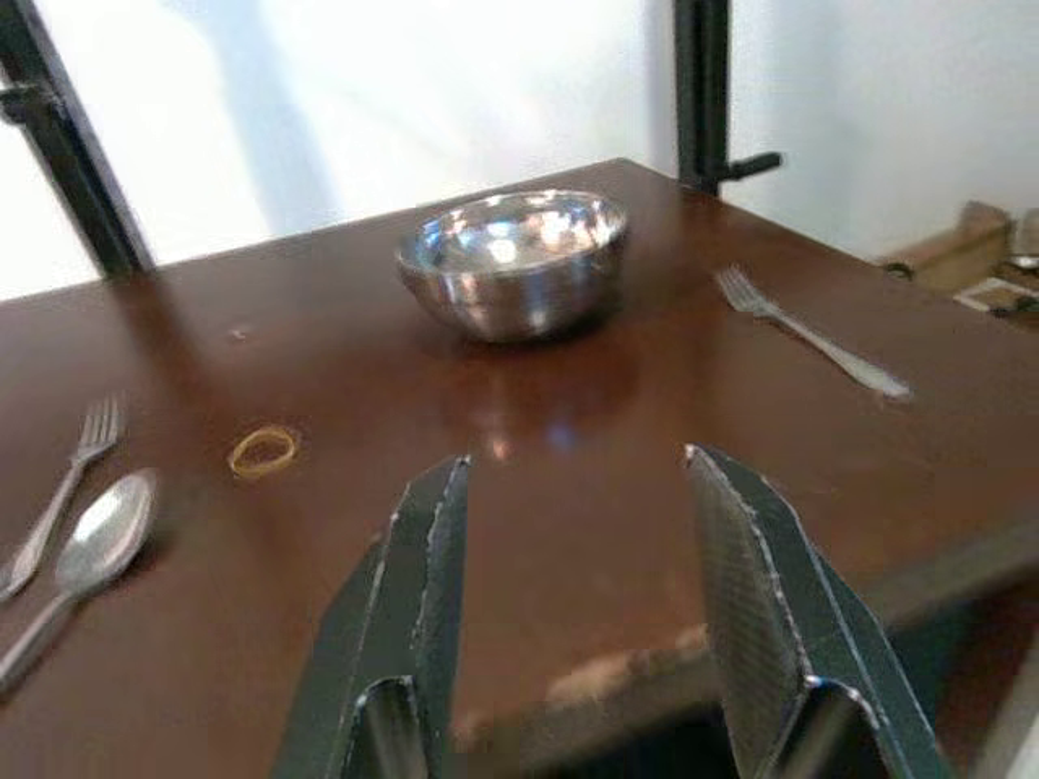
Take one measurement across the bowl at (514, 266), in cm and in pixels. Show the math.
Physical span ≈ 13.4 cm
Opposite edges: (403, 280), (620, 254)
Span in pixels = sqrt((620 - 403)^2 + (280 - 254)^2) = 219 px
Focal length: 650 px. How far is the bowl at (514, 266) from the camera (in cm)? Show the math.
Depth = focal length * physical span / span in pixels = 650 * 13.4 / 219 = 39.8 cm
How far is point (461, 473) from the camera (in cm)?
10.1
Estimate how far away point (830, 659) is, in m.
0.067
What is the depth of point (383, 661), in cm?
6.8
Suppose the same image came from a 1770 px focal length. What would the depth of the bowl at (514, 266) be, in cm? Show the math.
Depth = focal length * physical span / span in pixels = 1770 * 13.4 / 219 = 108.3 cm
